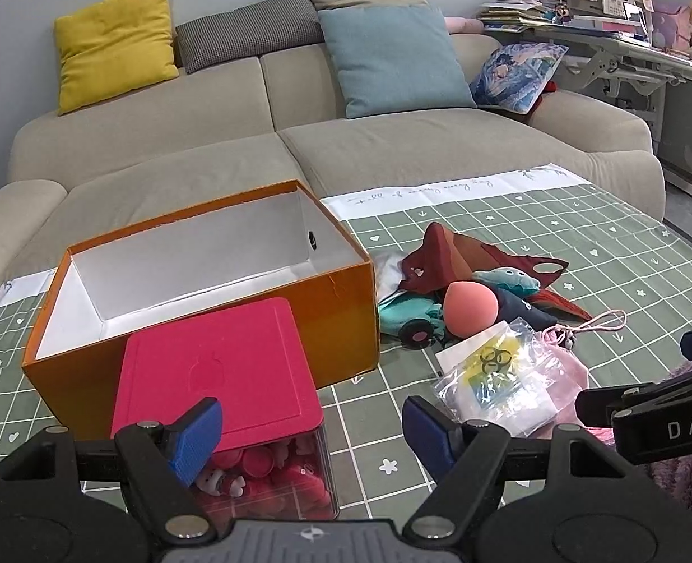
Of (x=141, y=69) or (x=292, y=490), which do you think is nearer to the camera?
(x=292, y=490)

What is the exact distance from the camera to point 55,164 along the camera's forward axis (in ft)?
3.599

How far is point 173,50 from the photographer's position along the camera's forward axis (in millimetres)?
1155

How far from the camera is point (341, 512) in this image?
0.258 metres

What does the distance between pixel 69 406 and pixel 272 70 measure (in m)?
1.220

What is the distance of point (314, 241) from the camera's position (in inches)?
19.06

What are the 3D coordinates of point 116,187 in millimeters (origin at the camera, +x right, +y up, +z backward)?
(-587, 253, -951)

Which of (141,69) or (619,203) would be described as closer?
(619,203)

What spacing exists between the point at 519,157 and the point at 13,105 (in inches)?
66.49

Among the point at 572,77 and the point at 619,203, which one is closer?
the point at 619,203

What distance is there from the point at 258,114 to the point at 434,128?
56.0cm

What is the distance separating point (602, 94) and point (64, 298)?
209.1cm

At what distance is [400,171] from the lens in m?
0.790

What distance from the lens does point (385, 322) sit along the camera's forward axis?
1.276 ft

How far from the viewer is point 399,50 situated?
1.156 meters

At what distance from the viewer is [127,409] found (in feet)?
0.666

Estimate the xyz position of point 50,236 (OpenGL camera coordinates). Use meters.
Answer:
(-0.659, 0.110, -0.770)

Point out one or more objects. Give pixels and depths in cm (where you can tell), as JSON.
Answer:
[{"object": "beige sofa", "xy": [254, 116], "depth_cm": 122.1}, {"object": "pink-lidded clear box", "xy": [221, 373]}, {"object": "clear plastic bag", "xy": [501, 379]}, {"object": "peach sponge", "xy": [469, 309], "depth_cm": 35.3}, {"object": "cluttered desk", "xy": [618, 37], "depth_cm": 90.3}, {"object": "open orange box", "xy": [236, 258], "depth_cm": 48.9}]
